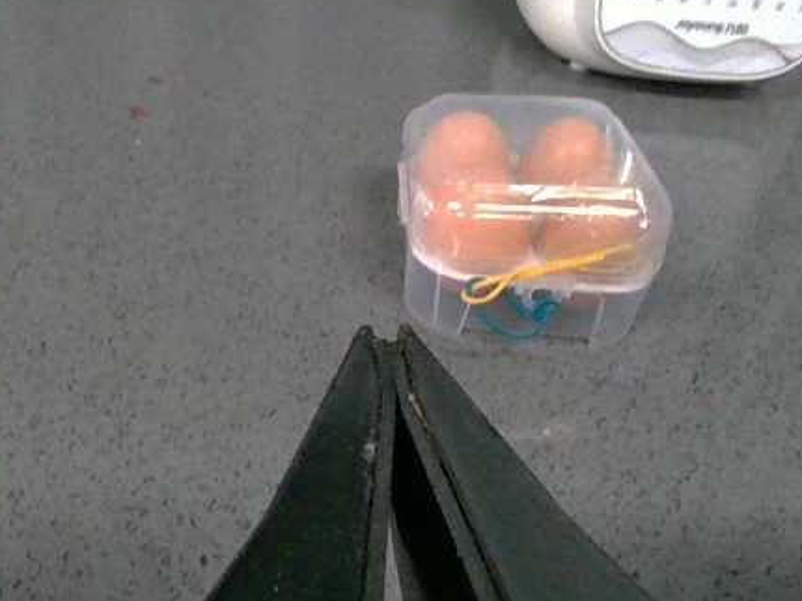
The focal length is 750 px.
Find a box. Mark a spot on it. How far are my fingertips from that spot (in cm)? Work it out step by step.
Where the fingertips would meet: at (371, 353), depth ≈ 10.2 cm
Box: at (534, 204), depth ≈ 27.7 cm
Forward = object depth − fingertip depth = 27.7 − 10.2 = 17.5 cm
Right of the fingertips ≈ 7.6 cm
Down from the fingertips ≈ -1.8 cm
Total distance = √(forward² + right² + down²) = √(17.5² + 7.6² + (-1.8)²) = 19.2 cm
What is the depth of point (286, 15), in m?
0.636
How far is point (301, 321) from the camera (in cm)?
30.0
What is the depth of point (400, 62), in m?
0.547
